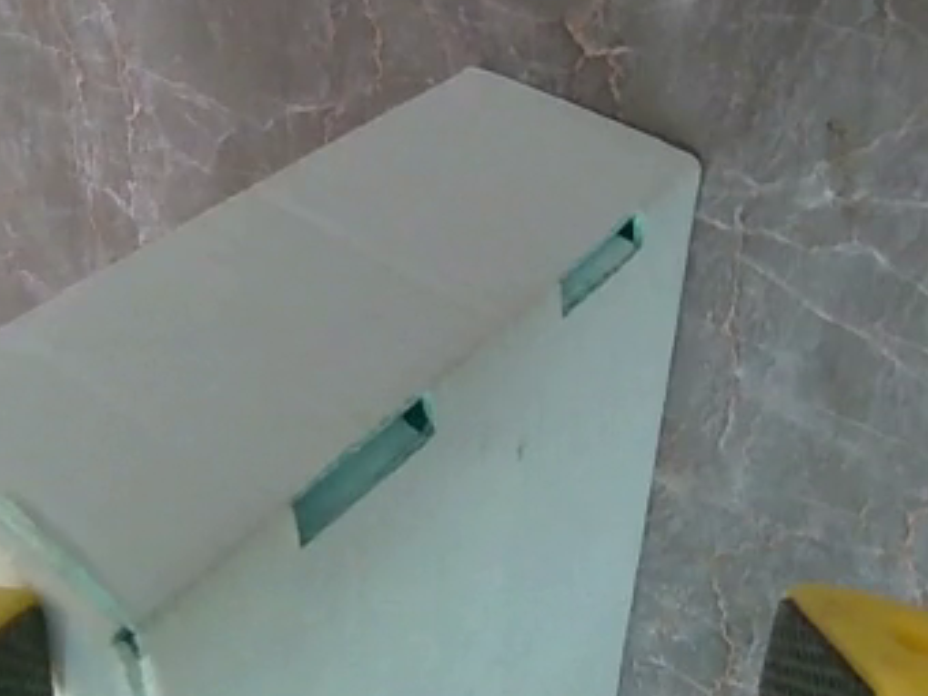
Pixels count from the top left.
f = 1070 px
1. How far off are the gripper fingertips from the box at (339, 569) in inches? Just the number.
0.5
